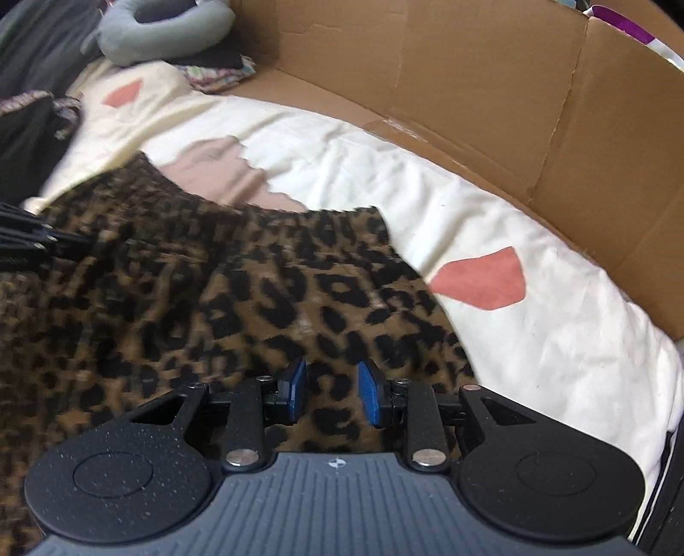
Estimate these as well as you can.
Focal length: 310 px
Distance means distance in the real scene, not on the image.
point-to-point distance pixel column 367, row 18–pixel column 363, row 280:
35.3 centimetres.
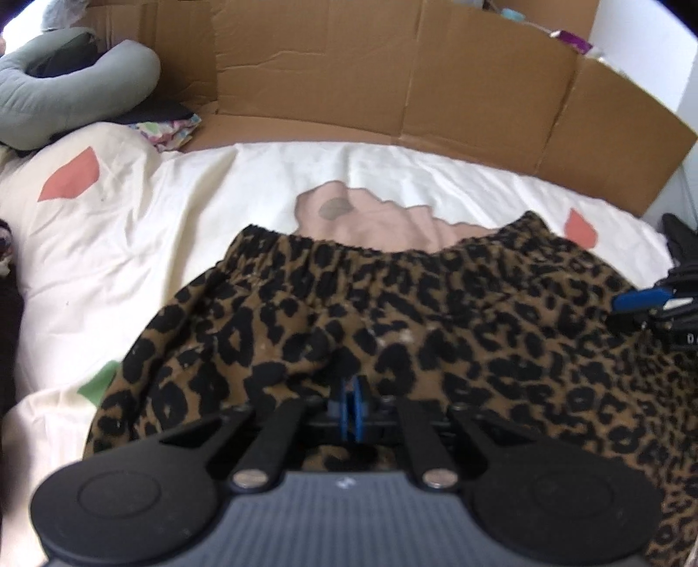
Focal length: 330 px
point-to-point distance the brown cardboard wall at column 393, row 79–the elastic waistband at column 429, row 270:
30.8 centimetres.
